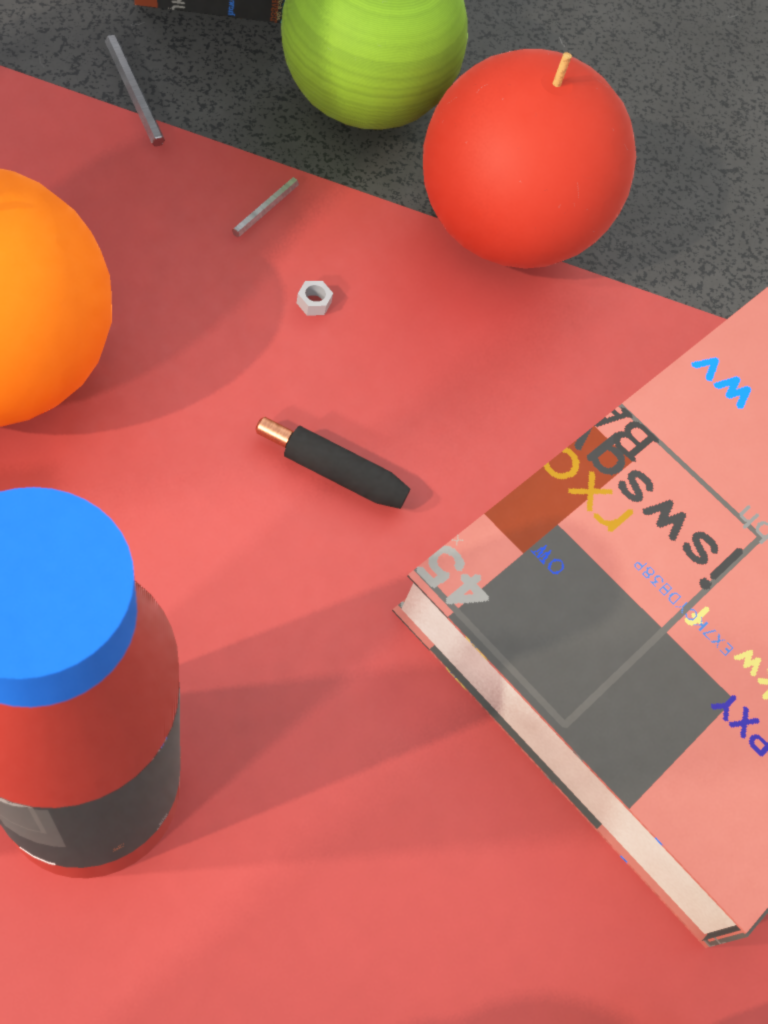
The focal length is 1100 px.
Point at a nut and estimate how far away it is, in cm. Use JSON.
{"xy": [317, 291], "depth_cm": 34.8}
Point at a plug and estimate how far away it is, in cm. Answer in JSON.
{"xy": [336, 463], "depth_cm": 31.2}
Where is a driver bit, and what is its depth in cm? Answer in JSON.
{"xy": [135, 91], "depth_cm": 37.2}
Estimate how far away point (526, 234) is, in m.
0.331
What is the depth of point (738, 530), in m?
0.305
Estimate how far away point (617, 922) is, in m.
0.275
